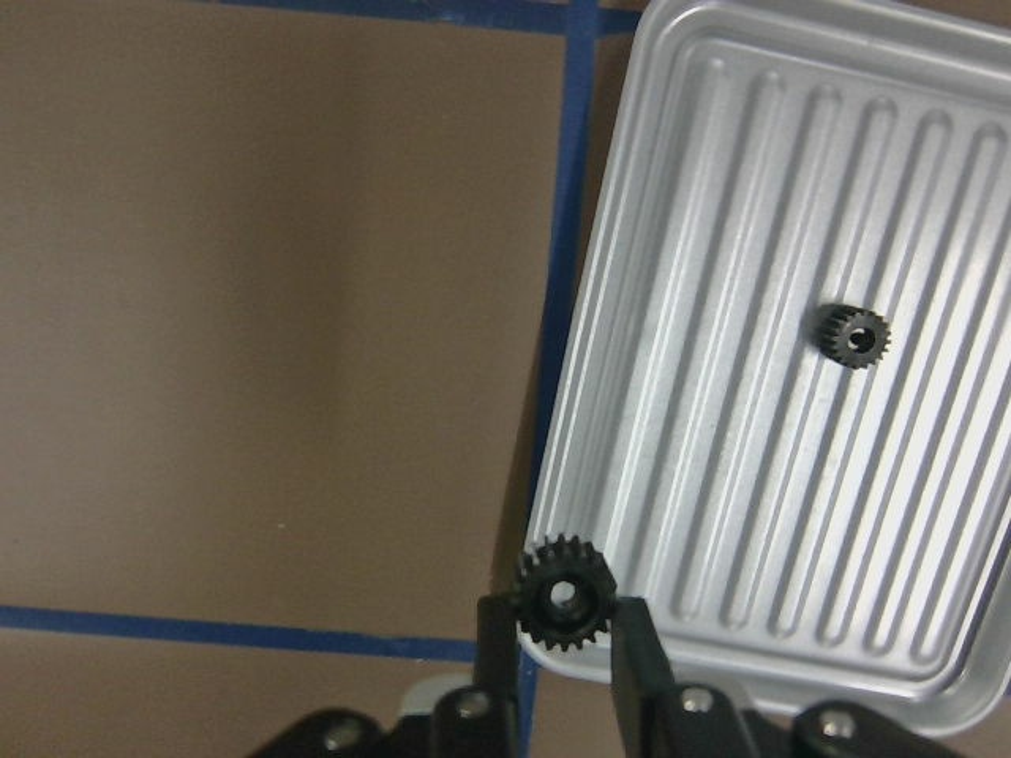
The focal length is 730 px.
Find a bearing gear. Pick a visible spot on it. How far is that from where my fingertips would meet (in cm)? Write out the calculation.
Where the fingertips would meet: at (564, 648), depth ~ 16.0 cm
Bearing gear: at (563, 591), depth ~ 16.0 cm
Ahead = object depth - fingertip depth = 16.0 - 16.0 = 0.0 cm
Right of the fingertips ~ 0.0 cm
Down from the fingertips ~ -1.2 cm
Distance = sqrt(ahead**2 + right**2 + down**2) = sqrt(0.0**2 + 0.0**2 + (-1.2)**2) = 1.2 cm
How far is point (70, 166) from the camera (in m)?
0.25
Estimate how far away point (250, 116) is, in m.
0.25
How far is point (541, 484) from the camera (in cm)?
27.2
